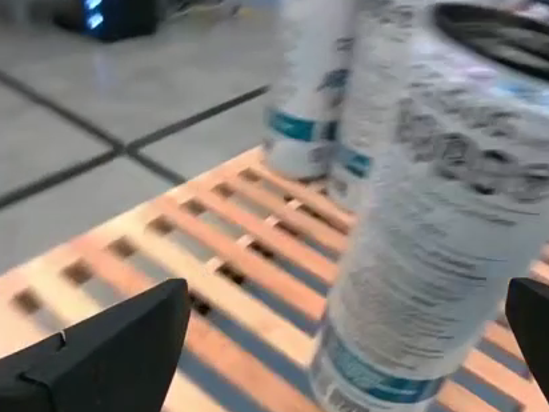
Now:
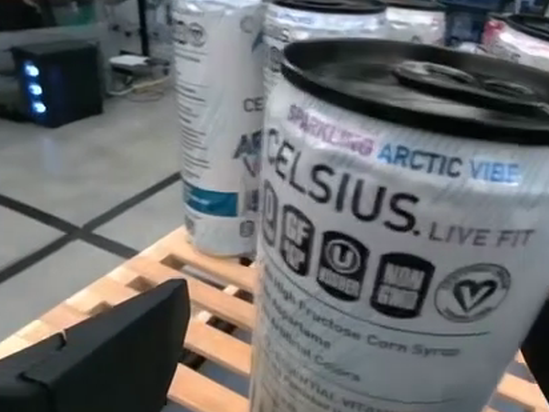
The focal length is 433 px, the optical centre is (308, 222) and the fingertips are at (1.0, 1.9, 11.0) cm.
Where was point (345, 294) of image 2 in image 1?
[451, 178]
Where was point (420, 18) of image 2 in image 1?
out of view
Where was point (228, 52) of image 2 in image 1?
out of view
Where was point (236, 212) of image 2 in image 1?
[311, 139]
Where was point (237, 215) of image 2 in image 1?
[312, 141]
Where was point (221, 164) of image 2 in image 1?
[306, 94]
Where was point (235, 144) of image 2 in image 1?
[320, 78]
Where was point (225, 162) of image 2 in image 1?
[310, 92]
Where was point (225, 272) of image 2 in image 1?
[293, 189]
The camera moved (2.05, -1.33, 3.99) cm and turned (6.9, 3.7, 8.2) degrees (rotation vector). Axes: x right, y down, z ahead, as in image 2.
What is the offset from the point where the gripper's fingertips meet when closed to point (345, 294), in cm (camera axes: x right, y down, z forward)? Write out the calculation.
Same point in image 1: (451, 178)
Lens distortion: small
Without the rotation = (451, 178) rotated by (-6.9, -3.7, -8.2) degrees = (416, 213)
Shift in y = 213 − 294 = -81 px
Pixels from centre = 213 − 222 = -9 px
Depth = (focal length × move down − pixels from centre × move ahead) / shift = (433 × (-1.33) − (-9) × 3.99) / (-81) = (-575.89 − (-35.91)) / (-81) = -539.98 / (-81) = 6.7 cm
Right of the camera = (x − centre x) × depth / focal length = (345 − 308) × 6.7 / 433 = 0.6 cm
Down from the camera = (y − centre y) × depth / focal length = (294 − 222) × 6.7 / 433 = 1.1 cm
Offset = (right, down, depth) − fingertips = (0.6, 1.1, 6.7) − (1.0, 1.9, 11.0) = (-0.4, -0.8, -4.3) cm
Between the fingers? no
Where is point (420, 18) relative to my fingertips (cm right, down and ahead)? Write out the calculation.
Same point in image 1: out of view, so can't triangulate
Depth by eye ≈ 21.8 cm
Right of the camera = (x − centre x) × depth / focal length = (420 − 308) × 21.8 / 433 = 5.6 cm
Down from the camera = (y − centre y) × depth / focal length = (18 − 222) × 21.8 / 433 = -10.3 cm
Offset = (right, down, depth) − fingertips = (5.6, -10.3, 21.8) − (1.0, 1.9, 11.0) = (4.6, -12.2, 10.8) cm
Between the fingers? no
